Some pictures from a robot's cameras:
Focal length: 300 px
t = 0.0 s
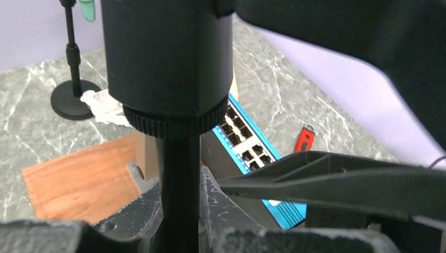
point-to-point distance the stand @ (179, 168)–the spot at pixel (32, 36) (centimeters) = 71.6
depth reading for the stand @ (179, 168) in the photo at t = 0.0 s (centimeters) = 7.7
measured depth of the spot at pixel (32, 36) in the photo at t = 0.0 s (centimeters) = 63.3
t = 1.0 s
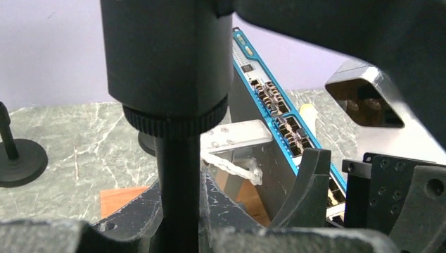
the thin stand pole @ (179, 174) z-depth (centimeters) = 7.8
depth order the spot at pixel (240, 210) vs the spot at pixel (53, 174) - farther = spot at pixel (53, 174)
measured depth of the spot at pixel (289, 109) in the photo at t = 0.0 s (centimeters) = 82.9
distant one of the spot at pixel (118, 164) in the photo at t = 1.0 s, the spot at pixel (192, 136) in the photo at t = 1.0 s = spot at pixel (118, 164) in the photo at t = 1.0 s
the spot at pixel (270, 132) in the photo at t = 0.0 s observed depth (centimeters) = 75.8
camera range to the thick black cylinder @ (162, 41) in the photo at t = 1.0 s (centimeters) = 5.7
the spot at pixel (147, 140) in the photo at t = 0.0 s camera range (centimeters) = 41.8
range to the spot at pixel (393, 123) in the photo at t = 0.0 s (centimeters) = 84.4
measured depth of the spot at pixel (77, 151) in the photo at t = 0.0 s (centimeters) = 56.1
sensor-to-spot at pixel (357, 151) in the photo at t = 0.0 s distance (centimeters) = 80.5
